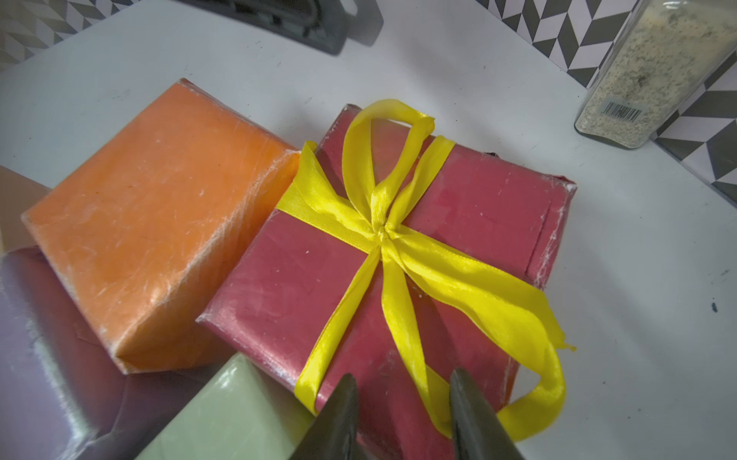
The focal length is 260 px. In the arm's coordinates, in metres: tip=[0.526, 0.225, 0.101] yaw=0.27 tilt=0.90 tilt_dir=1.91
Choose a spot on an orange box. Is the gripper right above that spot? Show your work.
Orange box: pixel (144, 229)
Where the gripper would land: (381, 382)
Error right in the picture ≈ -0.134 m
Error up in the picture ≈ 0.068 m
Picture right, in the arm's axes = (cos(yaw), sin(yaw)) = (cos(0.27), sin(0.27)) = (0.964, 0.267)
Picture up, in the arm's axes = (-sin(yaw), cos(yaw)) = (-0.267, 0.964)
Move = error right × picture right + error up × picture up = -0.134 × (0.964, 0.267) + 0.068 × (-0.267, 0.964) = (-0.147, 0.030) m
Goal = tip + move = (0.526, 0.225) + (-0.147, 0.030) = (0.379, 0.255) m
Length of the move = √((-0.147)² + 0.030²) = 0.150 m
Lined up (within 0.02 m)? 0.150 ≥ 0.02, so no
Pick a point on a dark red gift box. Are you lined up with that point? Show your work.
Dark red gift box: pixel (492, 208)
Where the gripper would land: (381, 382)
Error right in the picture ≈ 0.052 m
Error up in the picture ≈ 0.068 m
Picture right, in the arm's axes = (cos(yaw), sin(yaw)) = (cos(0.27), sin(0.27)) = (0.964, 0.267)
Picture up, in the arm's axes = (-sin(yaw), cos(yaw)) = (-0.267, 0.964)
Move = error right × picture right + error up × picture up = 0.052 × (0.964, 0.267) + 0.068 × (-0.267, 0.964) = (0.032, 0.079) m
Goal = tip + move = (0.526, 0.225) + (0.032, 0.079) = (0.558, 0.304) m
Length of the move = √(0.032² + 0.079²) = 0.085 m
Lined up (within 0.02 m)? 0.085 ≥ 0.02, so no
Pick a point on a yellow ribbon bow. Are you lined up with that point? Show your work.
Yellow ribbon bow: pixel (508, 309)
Where the gripper would land: (381, 382)
Error right in the picture ≈ 0.048 m
Error up in the picture ≈ 0.023 m
Picture right, in the arm's axes = (cos(yaw), sin(yaw)) = (cos(0.27), sin(0.27)) = (0.964, 0.267)
Picture up, in the arm's axes = (-sin(yaw), cos(yaw)) = (-0.267, 0.964)
Move = error right × picture right + error up × picture up = 0.048 × (0.964, 0.267) + 0.023 × (-0.267, 0.964) = (0.040, 0.035) m
Goal = tip + move = (0.526, 0.225) + (0.040, 0.035) = (0.566, 0.260) m
Length of the move = √(0.040² + 0.035²) = 0.053 m
Lined up (within 0.02 m)? 0.053 ≥ 0.02, so no
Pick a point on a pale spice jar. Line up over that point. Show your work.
Pale spice jar: pixel (679, 37)
Where the gripper would land: (381, 382)
Error right in the picture ≈ 0.177 m
Error up in the picture ≈ 0.172 m
Picture right, in the arm's axes = (cos(yaw), sin(yaw)) = (cos(0.27), sin(0.27)) = (0.964, 0.267)
Picture up, in the arm's axes = (-sin(yaw), cos(yaw)) = (-0.267, 0.964)
Move = error right × picture right + error up × picture up = 0.177 × (0.964, 0.267) + 0.172 × (-0.267, 0.964) = (0.125, 0.213) m
Goal = tip + move = (0.526, 0.225) + (0.125, 0.213) = (0.651, 0.438) m
Length of the move = √(0.125² + 0.213²) = 0.247 m
Lined up to begin with (within 0.02 m)? 0.247 ≥ 0.02, so no
